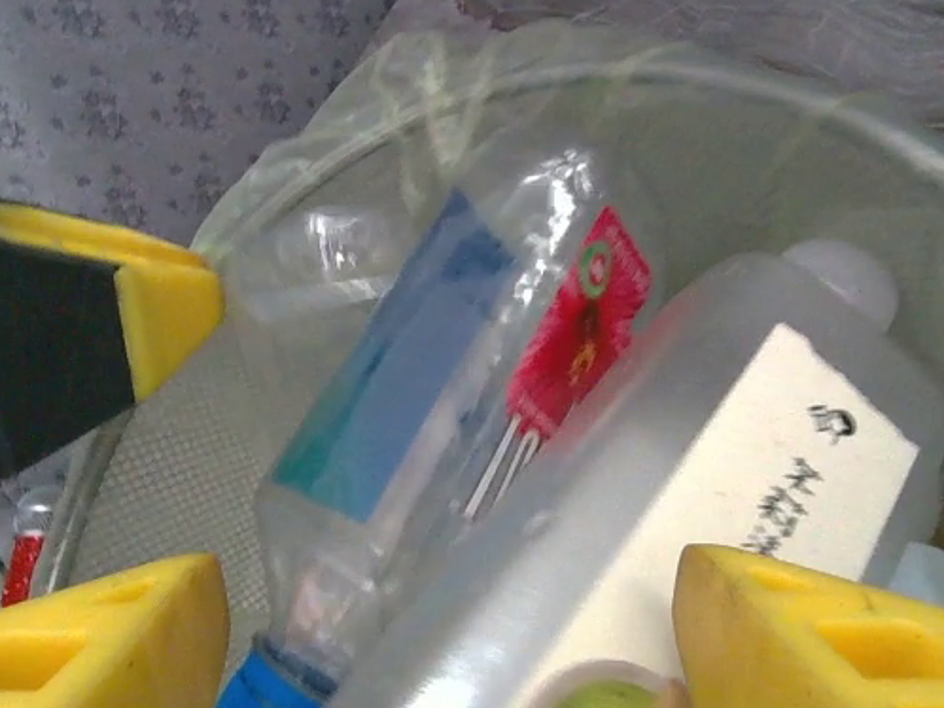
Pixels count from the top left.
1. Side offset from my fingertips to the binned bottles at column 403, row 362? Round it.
1 cm to the left.
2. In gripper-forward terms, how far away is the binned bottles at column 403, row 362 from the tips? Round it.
Around 8 cm forward.
